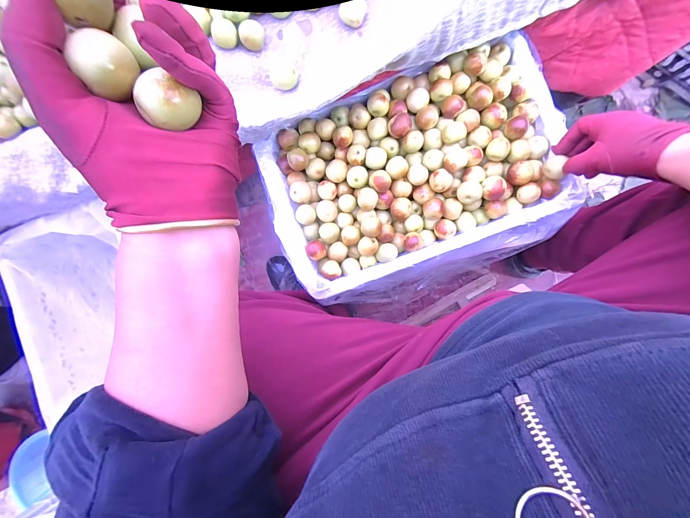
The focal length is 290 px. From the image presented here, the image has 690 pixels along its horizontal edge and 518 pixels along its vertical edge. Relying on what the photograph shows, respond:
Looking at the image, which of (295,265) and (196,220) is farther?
(295,265)

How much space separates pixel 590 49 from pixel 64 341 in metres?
1.041

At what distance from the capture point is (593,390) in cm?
11.9

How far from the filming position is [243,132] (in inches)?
14.89

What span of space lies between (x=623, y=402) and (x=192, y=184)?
221mm

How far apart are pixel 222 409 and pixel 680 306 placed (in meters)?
0.403

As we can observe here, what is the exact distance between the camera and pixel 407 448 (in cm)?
13.3

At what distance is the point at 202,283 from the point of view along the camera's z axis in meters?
0.175

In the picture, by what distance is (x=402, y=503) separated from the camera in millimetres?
117

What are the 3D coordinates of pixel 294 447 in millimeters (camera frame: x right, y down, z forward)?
(-42, 157, 244)

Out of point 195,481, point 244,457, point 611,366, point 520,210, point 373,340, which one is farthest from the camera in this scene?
point 520,210

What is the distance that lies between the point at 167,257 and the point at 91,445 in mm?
102

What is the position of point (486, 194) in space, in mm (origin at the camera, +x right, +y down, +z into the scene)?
(200, -90, 413)

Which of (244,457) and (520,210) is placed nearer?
(244,457)

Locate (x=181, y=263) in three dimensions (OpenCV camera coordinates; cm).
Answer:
(-9.4, 0.3, 16.9)

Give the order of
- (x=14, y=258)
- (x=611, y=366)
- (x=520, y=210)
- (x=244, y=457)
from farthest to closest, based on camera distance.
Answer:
(x=14, y=258) → (x=520, y=210) → (x=244, y=457) → (x=611, y=366)

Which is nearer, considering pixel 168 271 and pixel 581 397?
pixel 581 397

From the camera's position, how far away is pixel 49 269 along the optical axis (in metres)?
0.631

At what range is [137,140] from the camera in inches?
5.96

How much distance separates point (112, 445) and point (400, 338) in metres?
0.268

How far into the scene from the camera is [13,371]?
69.1 cm

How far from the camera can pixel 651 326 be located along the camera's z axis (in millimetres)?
136

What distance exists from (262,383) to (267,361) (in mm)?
21
